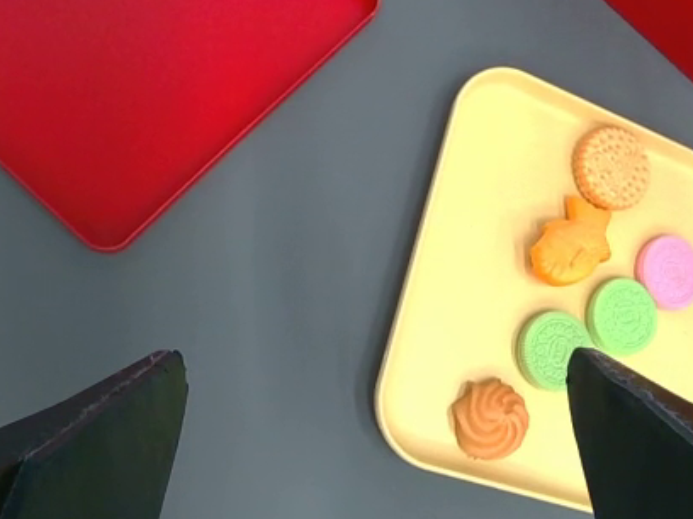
end effector tip to the orange fish at pixel (566,245) distance:
23.6cm.
end effector tip to the orange swirl at pixel (490,416) distance:
20.5cm.
end effector tip to the tan disc at pixel (612,167) distance:
28.0cm.
